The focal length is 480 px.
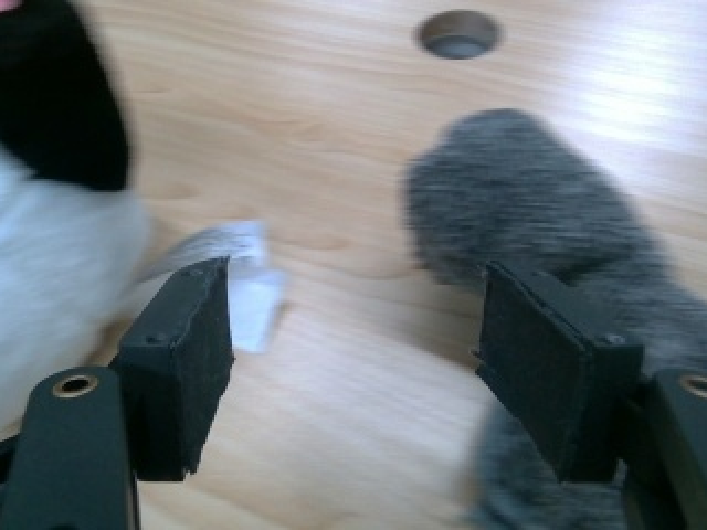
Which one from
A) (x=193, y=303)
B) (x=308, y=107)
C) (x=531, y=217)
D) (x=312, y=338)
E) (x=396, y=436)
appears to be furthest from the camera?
(x=308, y=107)

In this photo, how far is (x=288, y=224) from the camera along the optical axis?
0.22 m

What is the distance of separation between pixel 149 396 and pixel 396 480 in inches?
4.56

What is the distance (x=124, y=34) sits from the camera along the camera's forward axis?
1.057ft

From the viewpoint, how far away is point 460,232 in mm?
144

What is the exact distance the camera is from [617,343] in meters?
0.07

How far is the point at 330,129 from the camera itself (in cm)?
25.3

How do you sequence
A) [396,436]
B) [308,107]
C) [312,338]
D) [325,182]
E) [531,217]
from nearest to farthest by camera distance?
1. [531,217]
2. [396,436]
3. [312,338]
4. [325,182]
5. [308,107]

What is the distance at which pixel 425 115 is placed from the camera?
0.25 m

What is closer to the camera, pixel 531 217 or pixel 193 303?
pixel 193 303

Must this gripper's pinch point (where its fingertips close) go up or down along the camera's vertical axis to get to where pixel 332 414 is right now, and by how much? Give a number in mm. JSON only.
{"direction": "down", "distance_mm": 46}

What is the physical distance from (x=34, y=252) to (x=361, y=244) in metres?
0.13

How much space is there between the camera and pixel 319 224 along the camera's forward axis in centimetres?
22.0

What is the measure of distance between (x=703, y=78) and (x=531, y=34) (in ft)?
0.29

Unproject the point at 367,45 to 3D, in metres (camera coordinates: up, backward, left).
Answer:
(0.132, -0.289, -0.008)

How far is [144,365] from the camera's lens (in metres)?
0.07

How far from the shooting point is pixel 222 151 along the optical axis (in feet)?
0.82

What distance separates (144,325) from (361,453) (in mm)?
114

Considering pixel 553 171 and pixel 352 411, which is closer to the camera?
pixel 553 171

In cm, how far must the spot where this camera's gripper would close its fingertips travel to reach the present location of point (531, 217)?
5.8

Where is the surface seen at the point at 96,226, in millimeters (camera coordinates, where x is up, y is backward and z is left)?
(14, -167, 94)

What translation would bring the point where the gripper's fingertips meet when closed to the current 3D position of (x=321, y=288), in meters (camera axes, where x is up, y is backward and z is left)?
(-0.001, -0.090, 0.014)

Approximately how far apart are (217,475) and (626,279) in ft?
0.47

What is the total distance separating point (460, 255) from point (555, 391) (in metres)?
0.07

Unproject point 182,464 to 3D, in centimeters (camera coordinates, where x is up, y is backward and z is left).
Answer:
(-3.0, -7.0, 2.6)

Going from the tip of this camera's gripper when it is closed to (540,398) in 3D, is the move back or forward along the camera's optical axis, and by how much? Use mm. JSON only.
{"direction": "back", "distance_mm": 32}

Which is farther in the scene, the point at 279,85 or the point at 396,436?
the point at 279,85
